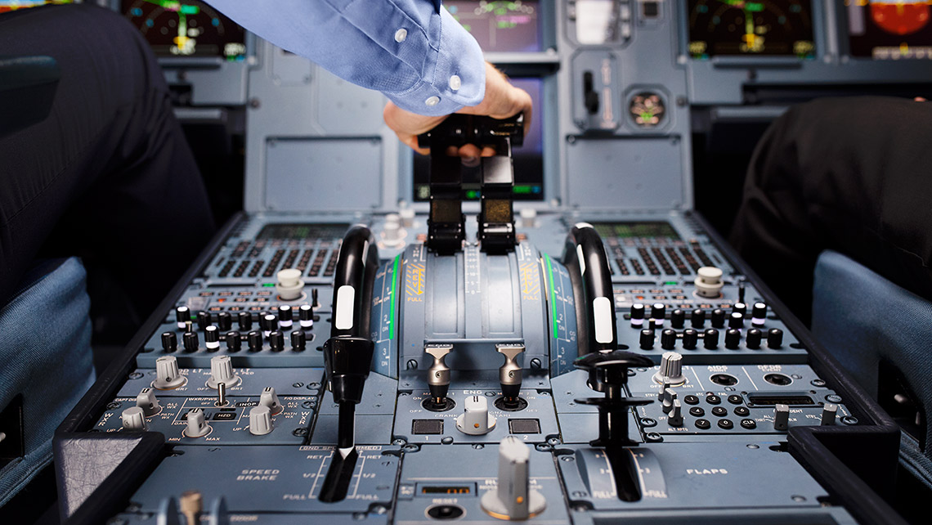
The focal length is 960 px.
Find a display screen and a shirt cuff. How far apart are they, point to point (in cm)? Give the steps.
Display screen: pixel (518, 154), depth ≈ 122.3 cm
Shirt cuff: pixel (446, 74), depth ≈ 74.5 cm
Offset across the image ≈ 8.3 cm
Depth offset = 122.3 − 74.5 = 47.8 cm
Distance = √(offset across the image² + depth offset²) = √(8.3² + 47.8²) = 48.5 cm
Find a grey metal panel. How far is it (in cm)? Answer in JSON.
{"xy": [625, 172], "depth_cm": 120.9}
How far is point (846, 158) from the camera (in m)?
0.91
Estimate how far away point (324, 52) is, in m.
0.69
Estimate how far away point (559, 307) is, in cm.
82.1
